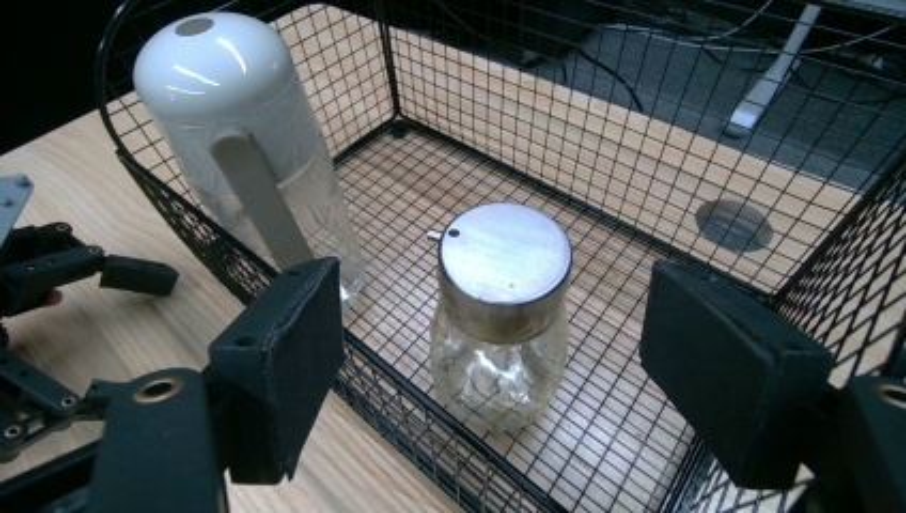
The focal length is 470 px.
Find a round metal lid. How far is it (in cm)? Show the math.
Position in the image: (505, 242)
Opposite edges: (504, 204), (504, 343)
Size in the image = 343 - 204 = 139 px
Actual size: about 5.5 cm
Depth = focal length * actual size / size in the image = 470 * 5.5 / 139 = 18.6 cm
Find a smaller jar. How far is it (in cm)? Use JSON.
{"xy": [498, 323], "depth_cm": 16.7}
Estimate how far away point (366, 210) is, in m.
0.343
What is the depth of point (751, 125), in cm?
127.8
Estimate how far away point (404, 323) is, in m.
0.281
